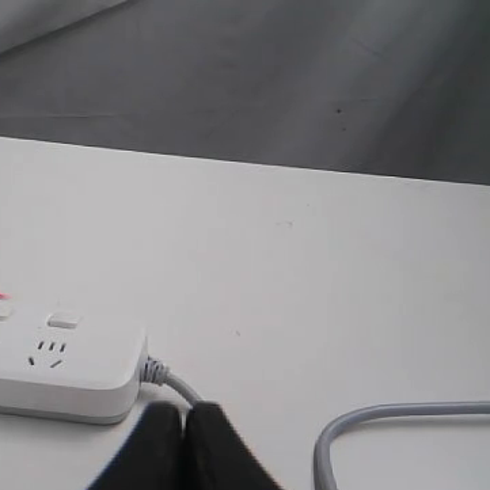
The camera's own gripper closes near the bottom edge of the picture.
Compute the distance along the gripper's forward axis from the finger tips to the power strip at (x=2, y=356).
24.2 cm
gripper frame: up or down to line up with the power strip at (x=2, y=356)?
down
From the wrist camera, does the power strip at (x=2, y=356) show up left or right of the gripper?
left
